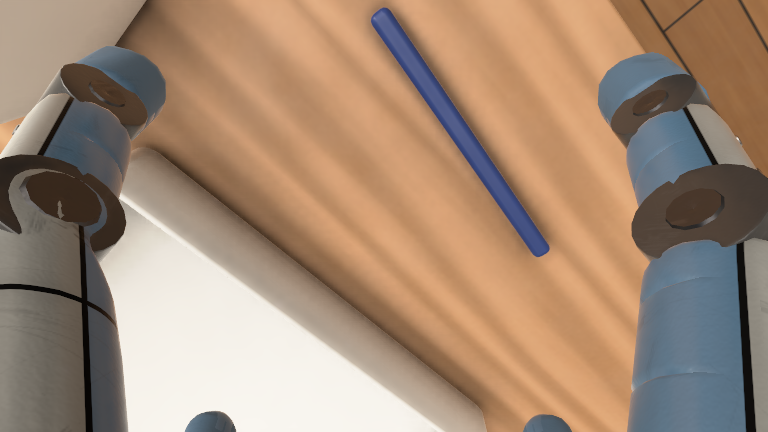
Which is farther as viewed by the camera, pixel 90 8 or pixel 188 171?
pixel 188 171

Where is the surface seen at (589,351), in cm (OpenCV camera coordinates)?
(15.5, 10.2, 33.6)

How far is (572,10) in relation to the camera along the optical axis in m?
0.232

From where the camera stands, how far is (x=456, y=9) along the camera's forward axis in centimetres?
23.2

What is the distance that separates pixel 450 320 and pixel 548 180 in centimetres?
12.1

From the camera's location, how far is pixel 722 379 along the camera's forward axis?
0.045m

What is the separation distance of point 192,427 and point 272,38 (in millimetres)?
188

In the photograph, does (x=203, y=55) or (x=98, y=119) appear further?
(x=203, y=55)

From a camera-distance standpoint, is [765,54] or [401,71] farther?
[765,54]

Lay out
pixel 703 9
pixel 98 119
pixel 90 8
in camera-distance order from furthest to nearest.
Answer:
pixel 703 9 → pixel 90 8 → pixel 98 119

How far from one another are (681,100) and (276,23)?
206 mm

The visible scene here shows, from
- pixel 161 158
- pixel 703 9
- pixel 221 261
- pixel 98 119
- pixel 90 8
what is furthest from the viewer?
pixel 703 9

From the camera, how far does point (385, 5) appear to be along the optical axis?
23.1 centimetres

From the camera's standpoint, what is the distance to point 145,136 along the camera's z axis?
26.2cm

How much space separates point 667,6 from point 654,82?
104.0 centimetres

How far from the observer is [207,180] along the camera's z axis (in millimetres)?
275

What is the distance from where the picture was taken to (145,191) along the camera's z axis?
0.232 metres

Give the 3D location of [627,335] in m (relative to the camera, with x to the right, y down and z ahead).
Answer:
(0.180, 0.088, 0.329)

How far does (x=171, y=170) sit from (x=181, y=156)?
0.012 meters

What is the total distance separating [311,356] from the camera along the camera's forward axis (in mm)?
332

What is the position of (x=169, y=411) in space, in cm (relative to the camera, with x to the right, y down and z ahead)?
(-17.3, 15.7, 35.8)

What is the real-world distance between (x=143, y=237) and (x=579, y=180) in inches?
10.95

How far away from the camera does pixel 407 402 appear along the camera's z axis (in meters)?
0.285
